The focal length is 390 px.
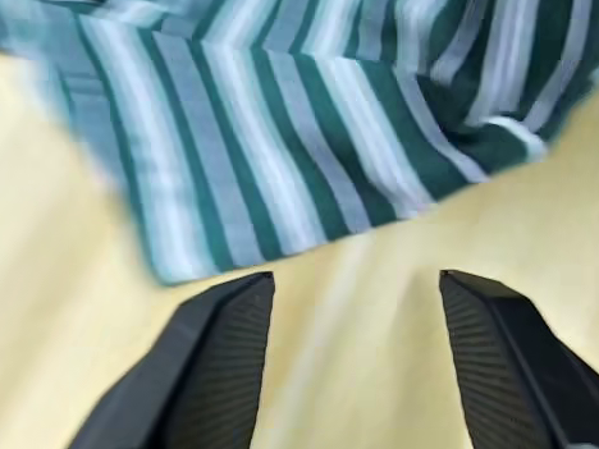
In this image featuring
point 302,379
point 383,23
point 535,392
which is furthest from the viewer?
point 383,23

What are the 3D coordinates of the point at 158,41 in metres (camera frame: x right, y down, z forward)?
(-0.061, -0.079, 0.182)

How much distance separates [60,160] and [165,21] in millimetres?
76

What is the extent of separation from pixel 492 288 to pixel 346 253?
63 mm

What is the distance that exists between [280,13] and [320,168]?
7.7cm

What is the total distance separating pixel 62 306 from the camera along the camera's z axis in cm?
14.2

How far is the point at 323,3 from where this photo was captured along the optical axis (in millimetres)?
175

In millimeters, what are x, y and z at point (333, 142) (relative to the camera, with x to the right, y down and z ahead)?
(13, -30, 149)

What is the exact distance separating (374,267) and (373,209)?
0.022 metres

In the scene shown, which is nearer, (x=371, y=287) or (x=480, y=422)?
(x=480, y=422)

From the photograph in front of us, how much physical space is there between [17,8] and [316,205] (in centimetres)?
18.4

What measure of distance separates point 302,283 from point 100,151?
0.336ft

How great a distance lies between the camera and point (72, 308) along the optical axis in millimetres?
142

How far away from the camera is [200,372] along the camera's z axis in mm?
60

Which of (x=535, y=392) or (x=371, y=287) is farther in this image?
(x=371, y=287)

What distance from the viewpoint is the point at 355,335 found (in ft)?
0.400

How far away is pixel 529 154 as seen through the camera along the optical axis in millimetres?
136

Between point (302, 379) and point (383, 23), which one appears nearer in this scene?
point (302, 379)

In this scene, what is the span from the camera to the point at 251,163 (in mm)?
153

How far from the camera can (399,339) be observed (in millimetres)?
120

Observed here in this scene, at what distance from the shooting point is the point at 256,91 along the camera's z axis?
6.50 inches

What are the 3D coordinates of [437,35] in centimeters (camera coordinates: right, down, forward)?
(5.3, -7.2, 15.5)

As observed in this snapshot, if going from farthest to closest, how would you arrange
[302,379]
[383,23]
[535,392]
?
[383,23], [302,379], [535,392]
